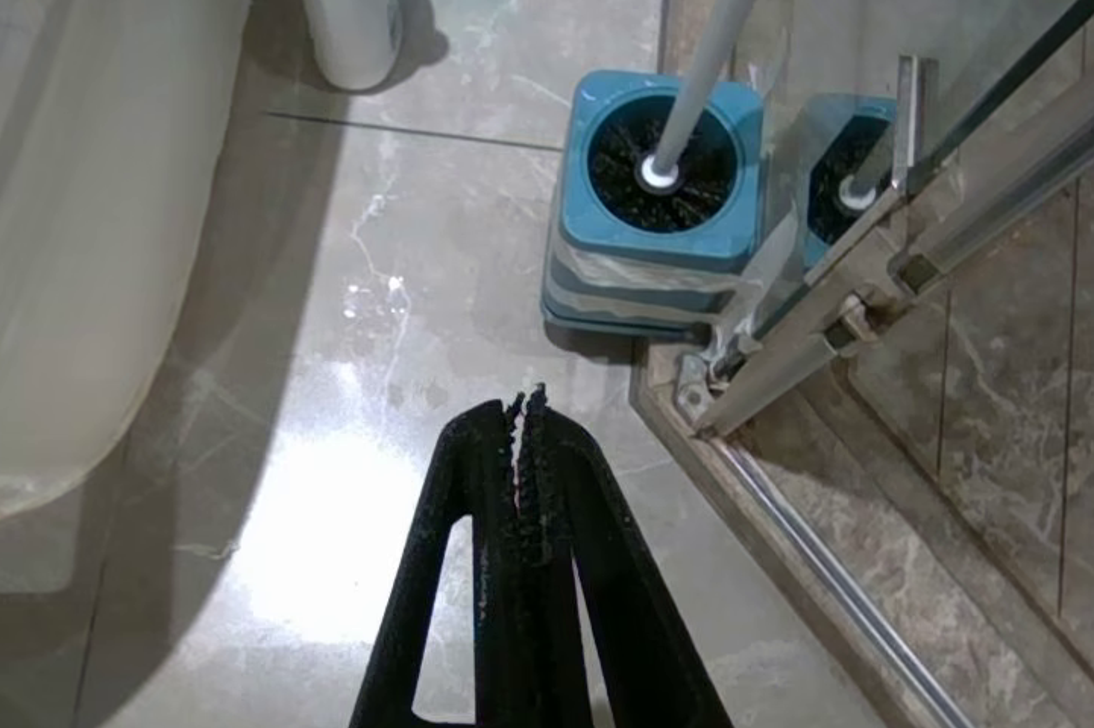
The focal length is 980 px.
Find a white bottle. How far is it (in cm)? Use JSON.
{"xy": [349, 14], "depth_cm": 61.1}
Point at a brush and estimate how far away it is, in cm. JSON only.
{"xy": [697, 87], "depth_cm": 43.4}
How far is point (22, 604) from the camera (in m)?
0.654
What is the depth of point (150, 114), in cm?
57.8
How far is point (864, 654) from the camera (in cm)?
59.8
